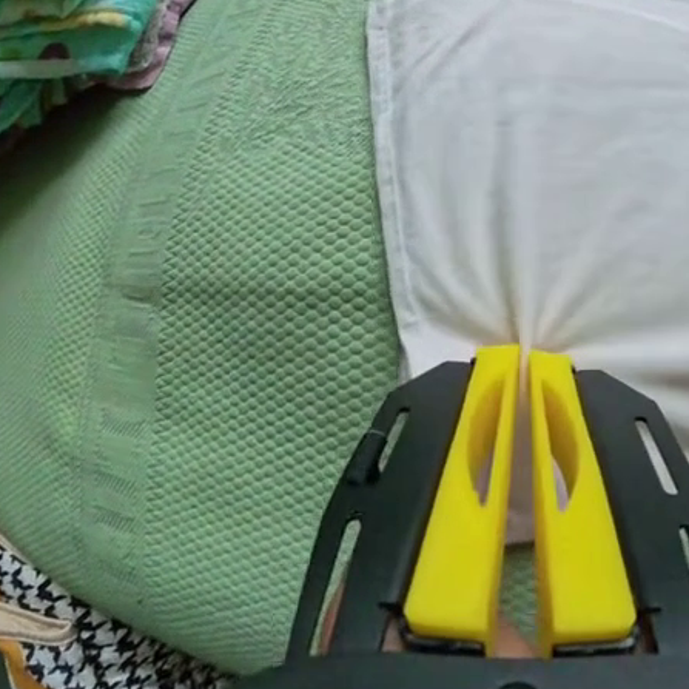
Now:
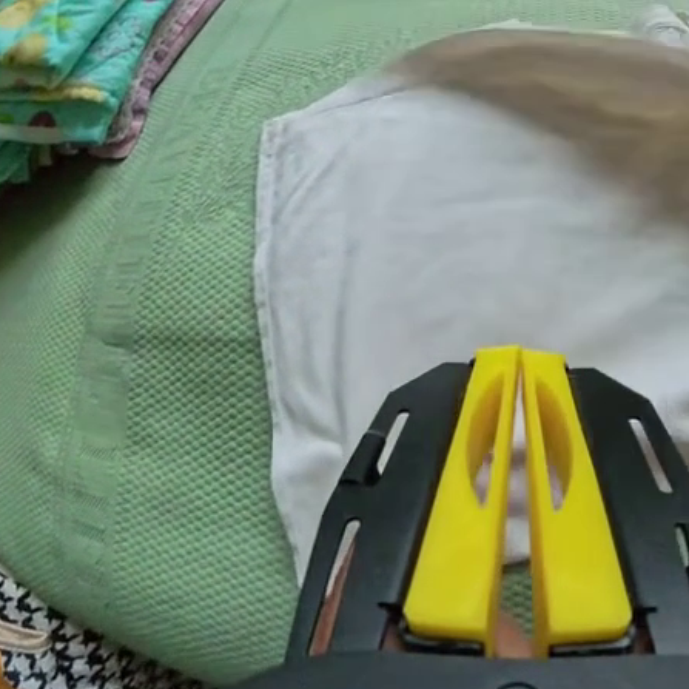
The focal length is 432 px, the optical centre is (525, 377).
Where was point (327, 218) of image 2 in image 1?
[411, 141]
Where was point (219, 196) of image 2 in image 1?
[266, 120]
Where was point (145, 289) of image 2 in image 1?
[175, 232]
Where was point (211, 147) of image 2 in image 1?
[254, 67]
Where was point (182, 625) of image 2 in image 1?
[231, 627]
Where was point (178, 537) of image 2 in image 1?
[223, 528]
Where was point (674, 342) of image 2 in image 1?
out of view
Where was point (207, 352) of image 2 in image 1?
[255, 306]
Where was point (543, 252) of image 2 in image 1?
[682, 197]
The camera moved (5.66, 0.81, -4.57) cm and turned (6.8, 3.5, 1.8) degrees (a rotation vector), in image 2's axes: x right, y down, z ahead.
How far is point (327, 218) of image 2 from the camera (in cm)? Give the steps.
In image 1: (411, 141)
Lens distortion: too large to triangulate
Estimated depth ~ 27.0 cm
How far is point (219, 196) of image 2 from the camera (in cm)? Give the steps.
In image 1: (266, 120)
Lens distortion: too large to triangulate
Estimated depth ~ 29.2 cm
